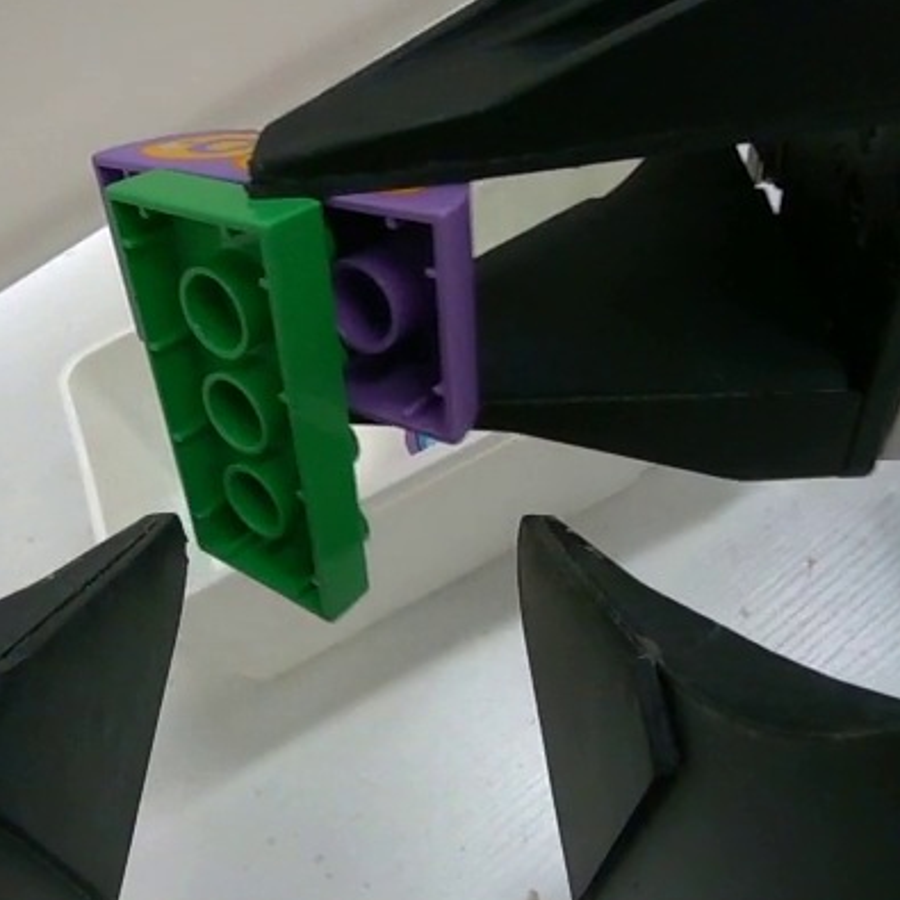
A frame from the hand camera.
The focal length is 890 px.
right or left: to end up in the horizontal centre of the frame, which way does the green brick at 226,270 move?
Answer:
Right
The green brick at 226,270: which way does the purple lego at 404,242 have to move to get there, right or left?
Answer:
Left
